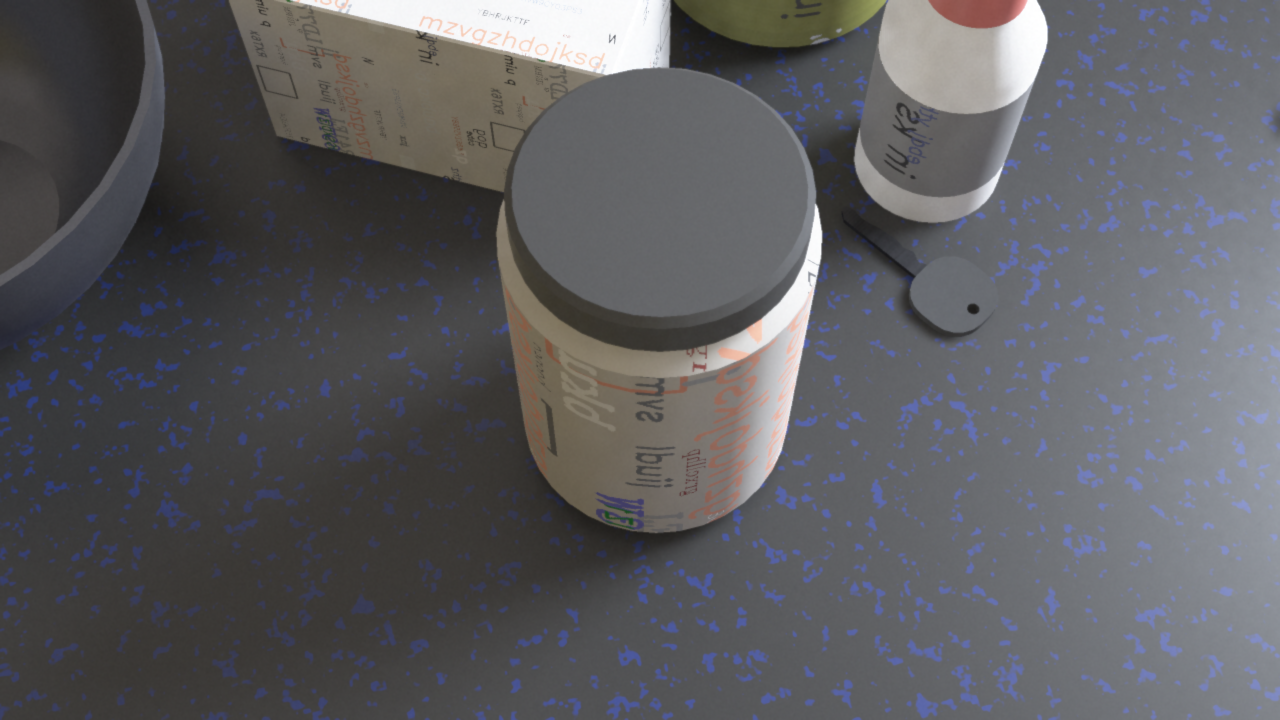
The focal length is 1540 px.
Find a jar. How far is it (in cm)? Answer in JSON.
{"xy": [658, 293], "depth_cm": 34.8}
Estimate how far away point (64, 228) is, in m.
0.42
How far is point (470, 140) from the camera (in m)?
0.49
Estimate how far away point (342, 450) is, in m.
0.47
